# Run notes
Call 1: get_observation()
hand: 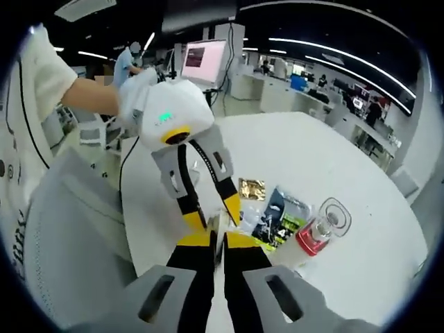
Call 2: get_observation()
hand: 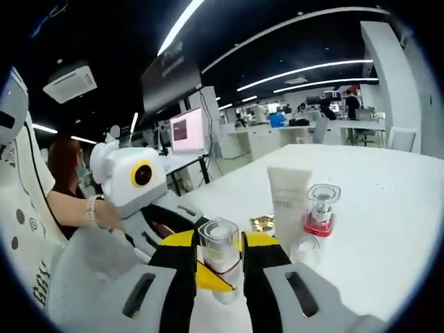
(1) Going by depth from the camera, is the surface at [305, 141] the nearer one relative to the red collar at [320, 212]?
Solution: no
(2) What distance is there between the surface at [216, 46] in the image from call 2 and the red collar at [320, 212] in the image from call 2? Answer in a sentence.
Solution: A straight line from the surface at [216, 46] in the image from call 2 to the red collar at [320, 212] in the image from call 2 would be 363.6 cm long.
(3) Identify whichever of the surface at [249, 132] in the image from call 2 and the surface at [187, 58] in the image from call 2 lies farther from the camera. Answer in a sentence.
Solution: Between the surface at [249, 132] in the image from call 2 and the surface at [187, 58] in the image from call 2, the object deeper in the scene is the surface at [249, 132] in the image from call 2.
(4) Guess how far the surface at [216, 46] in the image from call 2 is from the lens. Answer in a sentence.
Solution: Looking through the camera, the surface at [216, 46] in the image from call 2 is about 248.9 cm away.
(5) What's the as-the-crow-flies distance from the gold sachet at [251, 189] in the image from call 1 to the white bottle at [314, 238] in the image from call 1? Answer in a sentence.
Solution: The 3D distance between the gold sachet at [251, 189] in the image from call 1 and the white bottle at [314, 238] in the image from call 1 comes to 22.7 cm.
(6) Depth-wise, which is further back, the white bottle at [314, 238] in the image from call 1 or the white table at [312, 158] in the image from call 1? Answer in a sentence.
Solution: For the white bottle at [314, 238] in the image from call 1 versus the white table at [312, 158] in the image from call 1, the deeper object is the white table.
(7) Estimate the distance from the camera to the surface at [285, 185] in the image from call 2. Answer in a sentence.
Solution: The distance between the lens and the surface at [285, 185] in the image from call 2 is 16.8 cm.
